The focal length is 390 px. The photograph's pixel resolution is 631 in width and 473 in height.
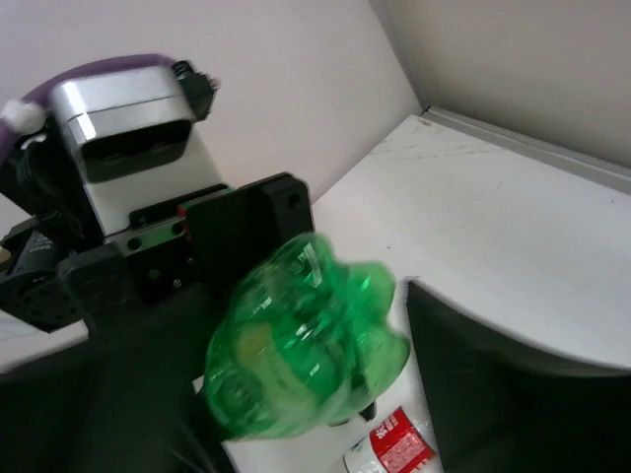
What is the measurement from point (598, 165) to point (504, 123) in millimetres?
189

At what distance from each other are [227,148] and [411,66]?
16.51 inches

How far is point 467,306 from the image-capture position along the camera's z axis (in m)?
0.525

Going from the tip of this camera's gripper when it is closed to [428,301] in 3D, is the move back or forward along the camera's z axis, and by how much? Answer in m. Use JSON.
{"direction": "back", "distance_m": 0.032}

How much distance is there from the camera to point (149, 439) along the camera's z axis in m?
0.095

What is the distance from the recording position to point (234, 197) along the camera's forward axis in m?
0.175

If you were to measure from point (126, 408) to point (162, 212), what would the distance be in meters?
0.105

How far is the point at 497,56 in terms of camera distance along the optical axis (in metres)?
0.596

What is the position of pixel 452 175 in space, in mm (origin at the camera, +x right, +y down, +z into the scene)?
(234, -110, 675)

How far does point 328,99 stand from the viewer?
76.1 cm

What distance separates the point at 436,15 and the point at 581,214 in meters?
0.394

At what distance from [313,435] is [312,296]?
18.70 inches

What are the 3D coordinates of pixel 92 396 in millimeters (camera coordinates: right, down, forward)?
(-42, 29, 72)

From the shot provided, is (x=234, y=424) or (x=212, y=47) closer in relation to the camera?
(x=234, y=424)

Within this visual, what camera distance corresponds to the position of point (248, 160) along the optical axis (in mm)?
744

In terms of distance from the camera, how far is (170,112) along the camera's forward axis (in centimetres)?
14.2

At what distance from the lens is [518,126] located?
0.674 meters

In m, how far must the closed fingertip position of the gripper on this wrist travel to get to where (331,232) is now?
0.598

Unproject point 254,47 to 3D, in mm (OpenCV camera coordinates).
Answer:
(-107, -328, 663)

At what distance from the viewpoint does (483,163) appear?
656 mm

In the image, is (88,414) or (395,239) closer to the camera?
(88,414)

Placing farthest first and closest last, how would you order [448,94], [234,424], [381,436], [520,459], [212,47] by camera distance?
[448,94], [212,47], [381,436], [234,424], [520,459]

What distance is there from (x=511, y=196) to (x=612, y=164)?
14.0 centimetres

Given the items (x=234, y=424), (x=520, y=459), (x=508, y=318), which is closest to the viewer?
(x=520, y=459)

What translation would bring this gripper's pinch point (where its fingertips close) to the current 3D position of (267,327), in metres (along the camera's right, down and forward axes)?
(-0.011, 0.009, -0.025)

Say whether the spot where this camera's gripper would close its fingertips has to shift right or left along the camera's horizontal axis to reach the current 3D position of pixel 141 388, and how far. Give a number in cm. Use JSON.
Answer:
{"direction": "left", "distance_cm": 3.6}

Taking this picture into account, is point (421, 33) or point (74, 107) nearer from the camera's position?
point (74, 107)
